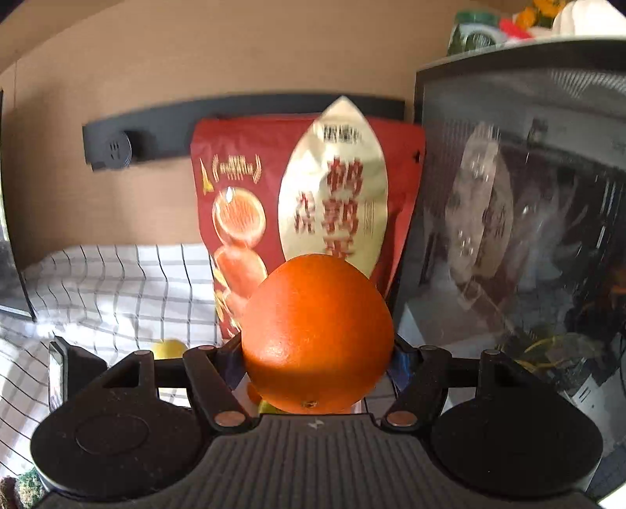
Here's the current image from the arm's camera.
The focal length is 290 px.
how wide the orange at (318, 325) is in m?
Answer: 0.059
For my depth test, please say which of the orange at (318, 325) and the red snack bag is the farther object.
Answer: red snack bag
